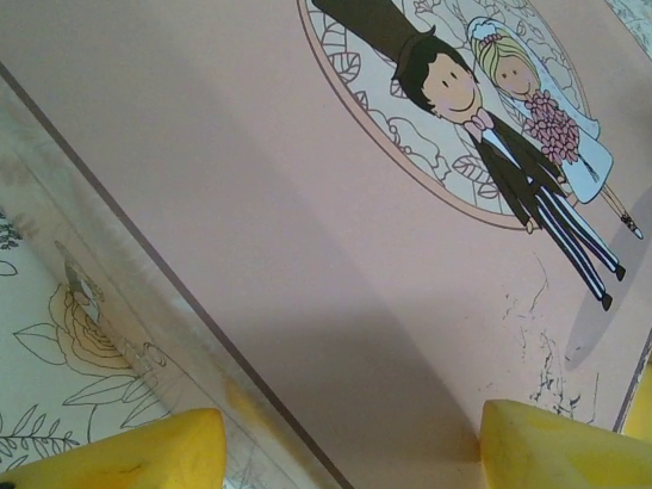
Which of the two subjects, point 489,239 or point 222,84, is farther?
point 489,239

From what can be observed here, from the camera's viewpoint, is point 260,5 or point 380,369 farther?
point 260,5

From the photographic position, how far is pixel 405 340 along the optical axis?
0.096 meters

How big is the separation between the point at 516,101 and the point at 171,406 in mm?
144

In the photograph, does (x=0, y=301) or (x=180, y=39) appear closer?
(x=180, y=39)

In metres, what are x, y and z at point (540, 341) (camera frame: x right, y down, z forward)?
(0.054, 0.024, 0.113)

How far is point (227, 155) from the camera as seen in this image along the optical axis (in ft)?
0.303

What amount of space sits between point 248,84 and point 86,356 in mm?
100

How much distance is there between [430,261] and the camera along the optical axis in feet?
0.350

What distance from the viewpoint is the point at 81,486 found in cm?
7.0

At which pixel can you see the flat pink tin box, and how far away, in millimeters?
[256,211], 91 millimeters

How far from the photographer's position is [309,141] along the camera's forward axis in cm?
10.3

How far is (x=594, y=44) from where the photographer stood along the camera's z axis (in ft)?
0.635

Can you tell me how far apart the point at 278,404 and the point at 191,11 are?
0.083m

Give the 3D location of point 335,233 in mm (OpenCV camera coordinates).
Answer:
(2, -2, 98)

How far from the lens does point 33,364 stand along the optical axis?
139 mm

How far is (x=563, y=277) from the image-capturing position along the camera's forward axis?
0.415 ft
